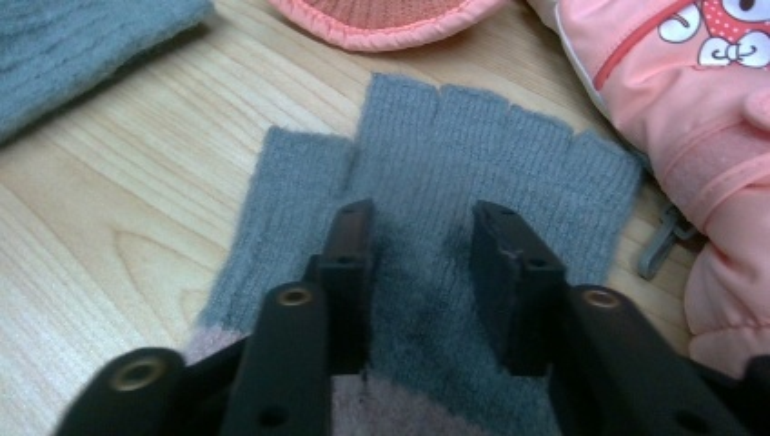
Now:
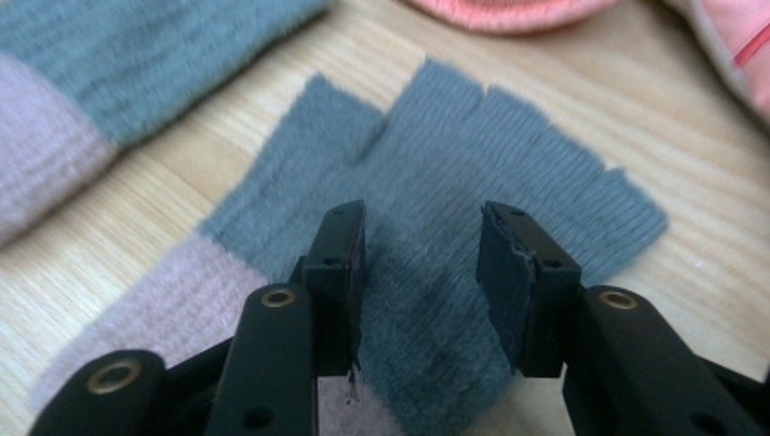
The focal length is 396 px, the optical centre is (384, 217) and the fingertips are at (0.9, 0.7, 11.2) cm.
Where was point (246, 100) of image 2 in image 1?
[104, 116]
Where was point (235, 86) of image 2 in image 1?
[95, 101]
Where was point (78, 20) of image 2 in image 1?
out of view
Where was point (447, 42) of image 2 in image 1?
[323, 60]
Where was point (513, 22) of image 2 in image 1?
[383, 42]
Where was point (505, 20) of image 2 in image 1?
[376, 40]
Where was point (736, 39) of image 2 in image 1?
[591, 62]
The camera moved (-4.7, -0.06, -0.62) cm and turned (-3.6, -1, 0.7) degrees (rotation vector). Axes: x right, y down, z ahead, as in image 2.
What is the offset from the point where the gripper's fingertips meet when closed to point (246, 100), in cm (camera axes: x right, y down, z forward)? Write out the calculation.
Match in image 1: (104, 116)
Lens distortion: small
Corrected for the turn = (104, 116) rotated by (3.6, 1, -0.7) degrees = (108, 94)
Disparity in x = 108 - 246 = -138 px
Pixels from centre = 108 - 384 = -276 px
Depth = (focal length * move right - pixels from centre * move ahead) / disparity = (396 * (-4.7) - (-276) * (-0.62)) / (-138) = (-1861.2 - 171.12) / (-138) = -2032.32 / (-138) = 14.7 cm
Right of the camera = (x - centre x) * depth / focal length = (246 - 384) * 14.7 / 396 = -5.1 cm
Down from the camera = (y - centre y) * depth / focal length = (100 - 217) * 14.7 / 396 = -4.3 cm
Offset = (right, down, depth) - fingertips = (-5.1, -4.3, 14.7) - (0.9, 0.7, 11.2) = (-6.0, -5.0, 3.5) cm
Is that point where the fingertips would close? no
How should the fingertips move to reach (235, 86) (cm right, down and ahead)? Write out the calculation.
Match in image 1: (95, 101)
Lens distortion: small
Corrected for the turn = (95, 101) rotated by (3.6, 1, -0.7) degrees = (98, 79)
Disparity in x = 98 - 235 = -137 px
Pixels from centre = 98 - 384 = -286 px
Depth = (focal length * move right - pixels from centre * move ahead) / disparity = (396 * (-4.7) - (-286) * (-0.62)) / (-137) = (-1861.2 - 177.32) / (-137) = -2038.52 / (-137) = 14.9 cm
Right of the camera = (x - centre x) * depth / focal length = (235 - 384) * 14.9 / 396 = -5.6 cm
Down from the camera = (y - centre y) * depth / focal length = (86 - 217) * 14.9 / 396 = -4.9 cm
Offset = (right, down, depth) - fingertips = (-5.6, -4.9, 14.9) - (0.9, 0.7, 11.2) = (-6.5, -5.6, 3.7) cm
Is that point where the fingertips would close? no
